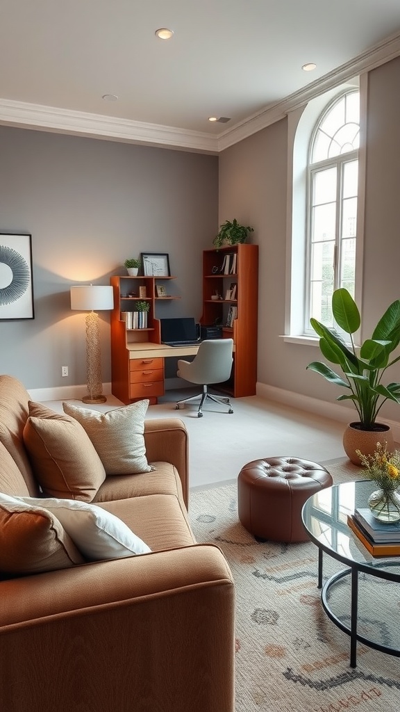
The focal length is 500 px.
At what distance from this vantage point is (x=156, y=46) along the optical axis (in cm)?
388

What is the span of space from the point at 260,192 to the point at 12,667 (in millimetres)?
5389

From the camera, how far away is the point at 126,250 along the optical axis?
5957 millimetres

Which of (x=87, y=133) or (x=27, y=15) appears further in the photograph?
(x=87, y=133)

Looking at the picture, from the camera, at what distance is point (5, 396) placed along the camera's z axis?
206 cm

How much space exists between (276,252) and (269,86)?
160cm

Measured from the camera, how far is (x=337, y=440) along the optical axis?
13.5ft

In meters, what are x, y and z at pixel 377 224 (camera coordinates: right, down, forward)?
(1.46, -1.08, 4.13)

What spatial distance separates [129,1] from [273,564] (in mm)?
3504

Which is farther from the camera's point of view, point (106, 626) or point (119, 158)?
point (119, 158)

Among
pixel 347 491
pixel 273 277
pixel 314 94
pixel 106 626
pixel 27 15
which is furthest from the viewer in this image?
pixel 273 277

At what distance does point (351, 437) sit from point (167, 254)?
3533 millimetres

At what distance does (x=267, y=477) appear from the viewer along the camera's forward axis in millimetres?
2477

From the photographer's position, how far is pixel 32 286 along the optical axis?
5.49 m

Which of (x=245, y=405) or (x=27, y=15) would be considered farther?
(x=245, y=405)

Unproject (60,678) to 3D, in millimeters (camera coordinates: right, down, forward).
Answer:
(-290, 670, 1046)

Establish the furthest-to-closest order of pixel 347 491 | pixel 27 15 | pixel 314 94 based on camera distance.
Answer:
pixel 314 94 > pixel 27 15 > pixel 347 491

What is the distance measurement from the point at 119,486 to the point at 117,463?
128mm

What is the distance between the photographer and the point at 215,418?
4.93 metres

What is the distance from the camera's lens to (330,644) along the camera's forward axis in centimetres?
176

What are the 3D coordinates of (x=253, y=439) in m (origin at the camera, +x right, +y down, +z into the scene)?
(0.44, 0.70, 4.19)

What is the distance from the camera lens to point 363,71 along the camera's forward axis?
412cm

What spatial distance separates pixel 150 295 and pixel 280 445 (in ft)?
8.71
